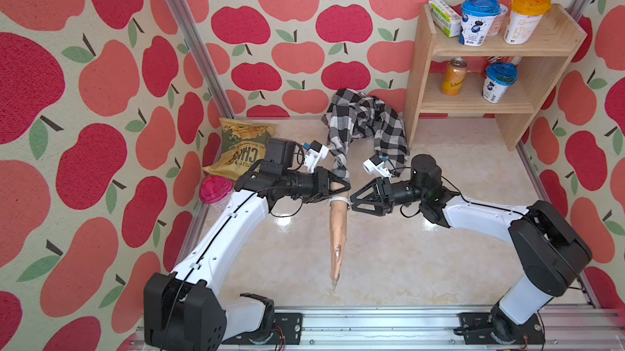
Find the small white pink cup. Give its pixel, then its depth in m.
(494, 28), 0.834 m
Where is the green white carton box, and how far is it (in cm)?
(446, 18), 83.4 cm
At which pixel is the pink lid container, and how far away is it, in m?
(212, 188), 0.907 m
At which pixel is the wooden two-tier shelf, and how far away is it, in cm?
(493, 77), 91.8 cm
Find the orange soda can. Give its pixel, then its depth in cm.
(453, 78), 94.2 cm
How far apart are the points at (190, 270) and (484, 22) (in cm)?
81.7
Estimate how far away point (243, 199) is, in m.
0.53
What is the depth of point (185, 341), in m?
0.41
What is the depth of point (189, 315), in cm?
39.5
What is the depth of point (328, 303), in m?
0.81
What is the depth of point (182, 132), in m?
0.92
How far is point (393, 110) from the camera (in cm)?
118.8
